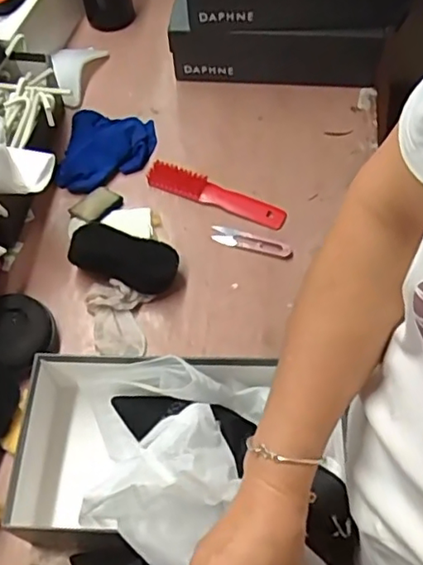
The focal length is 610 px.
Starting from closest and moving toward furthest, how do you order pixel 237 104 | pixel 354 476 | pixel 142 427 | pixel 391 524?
pixel 391 524, pixel 354 476, pixel 142 427, pixel 237 104

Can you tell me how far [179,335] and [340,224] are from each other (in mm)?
326

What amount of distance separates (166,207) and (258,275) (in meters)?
0.153

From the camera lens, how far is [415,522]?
1.246 ft

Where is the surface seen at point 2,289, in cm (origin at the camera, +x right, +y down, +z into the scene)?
(-25.3, 0.8, 73.8)

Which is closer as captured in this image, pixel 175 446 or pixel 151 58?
pixel 175 446

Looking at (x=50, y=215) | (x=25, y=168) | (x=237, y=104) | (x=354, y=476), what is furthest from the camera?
(x=237, y=104)

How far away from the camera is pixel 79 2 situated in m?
1.008

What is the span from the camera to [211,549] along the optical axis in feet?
1.374

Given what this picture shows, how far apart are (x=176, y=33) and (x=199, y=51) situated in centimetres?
4.3

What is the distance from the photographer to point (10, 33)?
0.839m

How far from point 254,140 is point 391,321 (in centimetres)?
48.6

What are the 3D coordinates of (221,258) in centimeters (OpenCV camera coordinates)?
(1.2, -3.1, 74.8)

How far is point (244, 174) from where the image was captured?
2.681ft

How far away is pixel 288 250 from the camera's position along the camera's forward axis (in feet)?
2.444

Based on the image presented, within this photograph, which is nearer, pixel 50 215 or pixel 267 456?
pixel 267 456

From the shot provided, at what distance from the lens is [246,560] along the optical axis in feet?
1.329

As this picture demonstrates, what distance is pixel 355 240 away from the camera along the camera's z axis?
41.1 cm

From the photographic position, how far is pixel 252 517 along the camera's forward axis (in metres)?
0.419

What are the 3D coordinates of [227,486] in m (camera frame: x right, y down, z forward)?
(0.012, 0.155, 0.474)

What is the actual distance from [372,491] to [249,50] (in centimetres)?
64.0

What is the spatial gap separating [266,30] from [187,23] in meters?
0.110

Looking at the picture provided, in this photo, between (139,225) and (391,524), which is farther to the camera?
(139,225)
